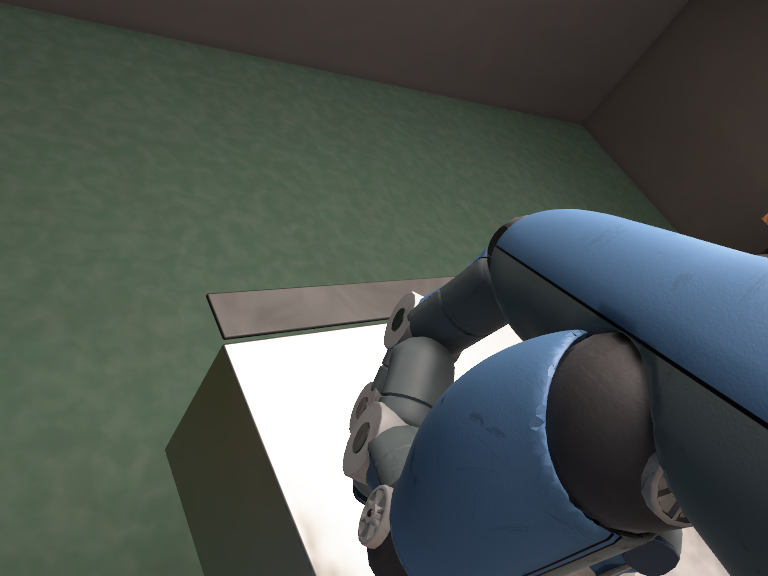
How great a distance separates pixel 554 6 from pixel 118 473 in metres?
2.544

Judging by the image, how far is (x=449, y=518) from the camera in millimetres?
132

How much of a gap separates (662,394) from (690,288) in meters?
0.021

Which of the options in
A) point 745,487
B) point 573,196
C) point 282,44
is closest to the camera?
point 745,487

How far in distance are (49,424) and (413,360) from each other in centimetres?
98.6

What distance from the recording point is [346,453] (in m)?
0.226

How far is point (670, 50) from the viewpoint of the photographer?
313.1 centimetres

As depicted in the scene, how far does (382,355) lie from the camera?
1.194ft

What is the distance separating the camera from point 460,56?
2.624 meters

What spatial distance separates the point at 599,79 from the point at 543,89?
39.2 cm

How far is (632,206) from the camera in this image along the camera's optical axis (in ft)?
10.080

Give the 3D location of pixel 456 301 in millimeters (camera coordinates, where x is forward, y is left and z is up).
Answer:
(220, -26, -5)

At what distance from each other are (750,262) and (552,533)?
0.203ft

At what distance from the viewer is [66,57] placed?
163.4 centimetres

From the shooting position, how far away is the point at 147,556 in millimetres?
951

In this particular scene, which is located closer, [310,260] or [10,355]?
[10,355]

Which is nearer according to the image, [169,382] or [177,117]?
[169,382]

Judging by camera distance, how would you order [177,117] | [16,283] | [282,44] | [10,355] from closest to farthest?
[10,355] → [16,283] → [177,117] → [282,44]

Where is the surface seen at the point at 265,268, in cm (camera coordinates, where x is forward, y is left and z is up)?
(149.1, 29.3, 4.8)

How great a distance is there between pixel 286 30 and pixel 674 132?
2.121m

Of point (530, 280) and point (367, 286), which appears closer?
point (530, 280)

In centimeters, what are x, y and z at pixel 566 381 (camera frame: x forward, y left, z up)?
(11.5, -3.5, -1.8)

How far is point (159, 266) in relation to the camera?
1.332 meters
